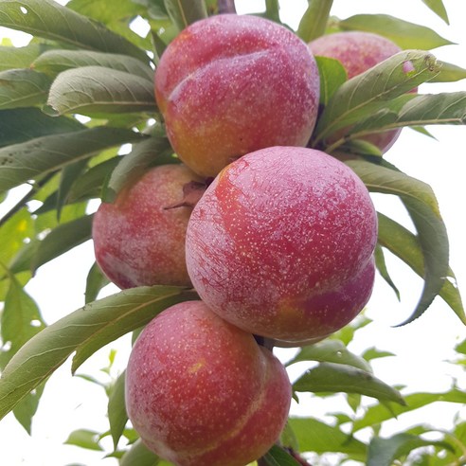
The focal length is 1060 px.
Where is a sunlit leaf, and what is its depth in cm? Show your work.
Pixel: (375, 90)
Opposite edges: (313, 136), (432, 55)
Size in the image = √((432 − 313)² + (136 − 55)²) = 144 px
Real size ≈ 4.9 cm
Distance from the camera = focal length × real size / size in the image = 1060 × 4.9 / 144 = 36.1 cm
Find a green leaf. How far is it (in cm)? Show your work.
Pixel: (421, 221)
Opposite edges: (388, 168), (441, 287)
Size in the image = √((441 − 388)² + (287 − 168)²) = 130 px
Real size ≈ 4.6 cm
Distance from the camera = focal length × real size / size in the image = 1060 × 4.6 / 130 = 37.5 cm
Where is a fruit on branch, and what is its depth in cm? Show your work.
Pixel: (283, 243)
Opposite edges: (279, 338), (289, 147)
Size in the image = √((289 − 279)² + (338 − 147)²) = 191 px
Real size ≈ 6.0 cm
Distance from the camera = focal length × real size / size in the image = 1060 × 6.0 / 191 = 33.3 cm
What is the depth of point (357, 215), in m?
0.331
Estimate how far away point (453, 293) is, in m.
0.391
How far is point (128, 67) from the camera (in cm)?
40.5
